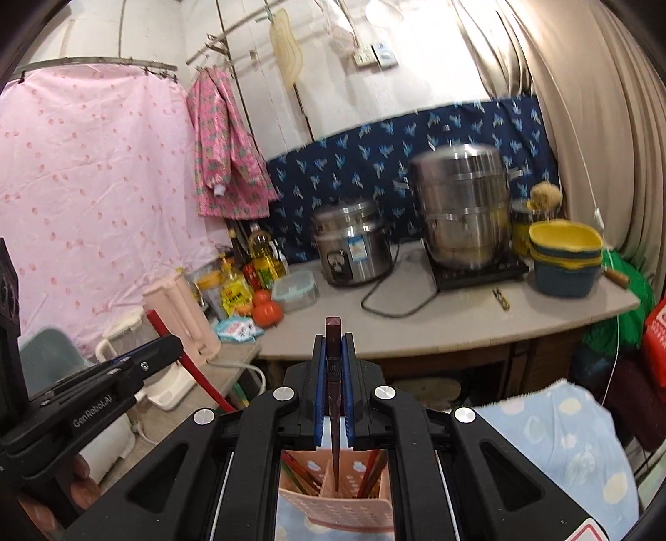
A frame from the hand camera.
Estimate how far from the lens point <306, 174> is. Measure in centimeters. 100.8 cm.
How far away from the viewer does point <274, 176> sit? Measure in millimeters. 1049 mm.
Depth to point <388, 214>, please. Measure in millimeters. 1018 mm.
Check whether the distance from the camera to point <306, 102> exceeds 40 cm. Yes.
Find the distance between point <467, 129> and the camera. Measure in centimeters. 75.1 cm.
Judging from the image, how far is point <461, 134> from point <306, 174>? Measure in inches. 25.4 in.
